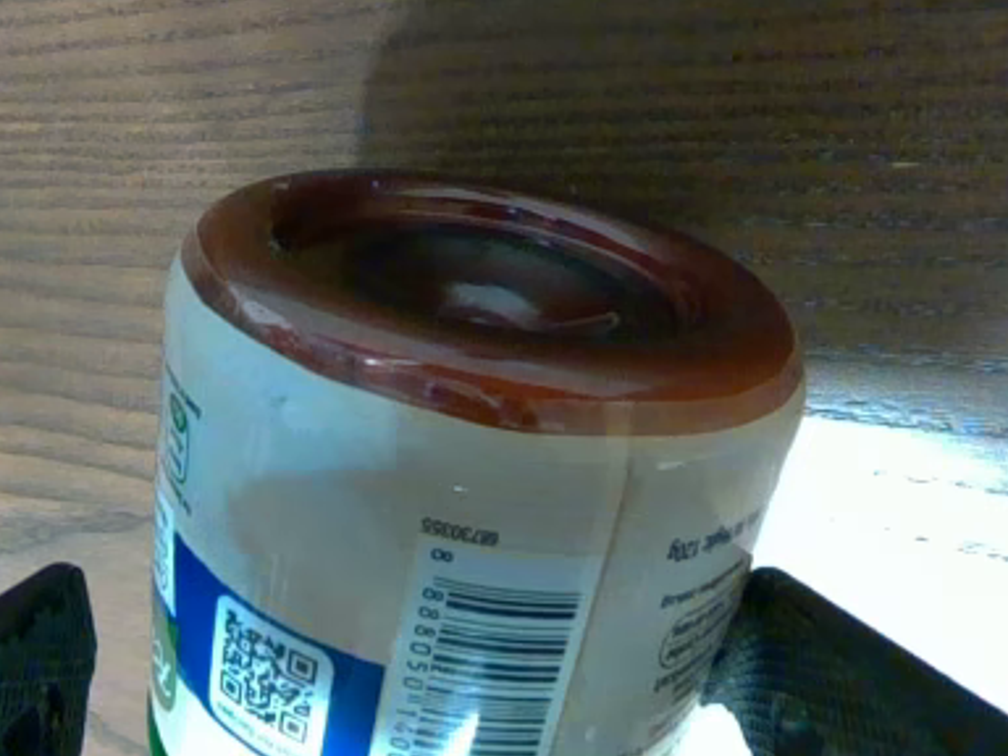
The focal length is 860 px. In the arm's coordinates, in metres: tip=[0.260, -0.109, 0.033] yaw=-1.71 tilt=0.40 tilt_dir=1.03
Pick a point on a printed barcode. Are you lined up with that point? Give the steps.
Printed barcode: at (476, 681)
Where the gripper would land: (395, 614)
Offset right in the image ≈ 0.014 m
Offset up in the image ≈ 0.008 m, after correcting for the viewing angle (in raw pixels, the point is below the landing spot)
Image right, in the arm's axes = (cos(yaw), sin(yaw)) = (cos(-1.71), sin(-1.71)) = (-0.139, -0.990)
Image up, in the arm's axes = (-sin(yaw), cos(yaw)) = (0.990, -0.139)
Move = offset right × image right + offset up × image up = 0.014 × (-0.139, -0.990) + 0.008 × (0.990, -0.139) = (0.006, -0.015) m
Target = tip + move = (0.260, -0.109) + (0.006, -0.015) = (0.266, -0.124) m
Length of the move = √(0.006² + (-0.015)²) = 0.016 m
Lined up (within 0.02 m)? 0.016 < 0.02, so yes
